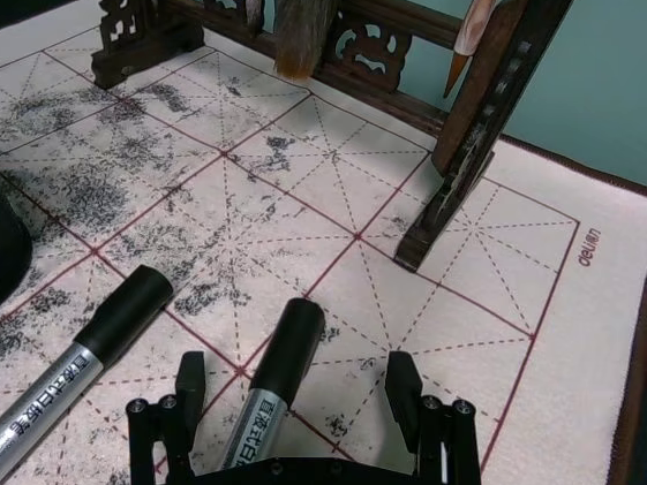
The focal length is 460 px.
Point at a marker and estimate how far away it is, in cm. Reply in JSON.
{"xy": [128, 311], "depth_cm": 19.9}
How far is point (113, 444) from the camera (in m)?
0.177
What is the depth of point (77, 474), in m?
0.170
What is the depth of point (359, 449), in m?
0.182
